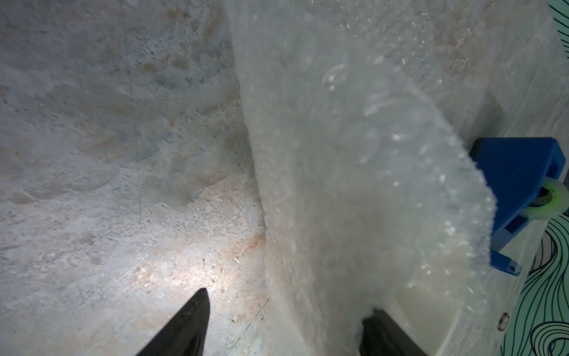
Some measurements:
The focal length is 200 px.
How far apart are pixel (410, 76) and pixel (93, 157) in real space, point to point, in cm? 27.5 centimeters.
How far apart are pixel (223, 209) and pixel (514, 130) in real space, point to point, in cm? 46.1 centimeters.
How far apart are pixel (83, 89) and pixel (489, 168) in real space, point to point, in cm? 40.2 centimeters.
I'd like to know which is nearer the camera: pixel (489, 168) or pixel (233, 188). Pixel (233, 188).
